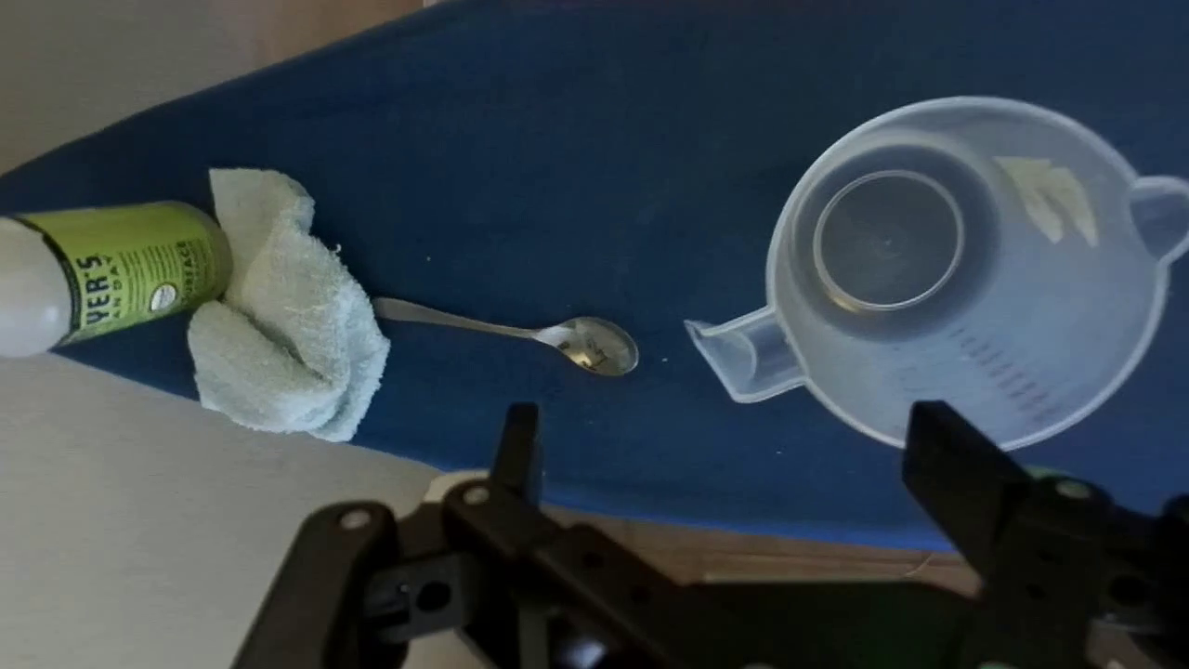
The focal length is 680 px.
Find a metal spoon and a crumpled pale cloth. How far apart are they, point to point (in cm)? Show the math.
Metal spoon: at (594, 347), depth ~ 39.7 cm
Crumpled pale cloth: at (289, 345), depth ~ 41.3 cm
Gap across the image ~ 18.6 cm
Depth gap = 41.3 - 39.7 = 1.6 cm
Total distance = sqrt(gap across the image**2 + depth gap**2) = sqrt(18.6**2 + 1.6**2) = 18.7 cm
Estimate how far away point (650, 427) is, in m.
0.42
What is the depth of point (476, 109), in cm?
37.7
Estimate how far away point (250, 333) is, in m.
0.41
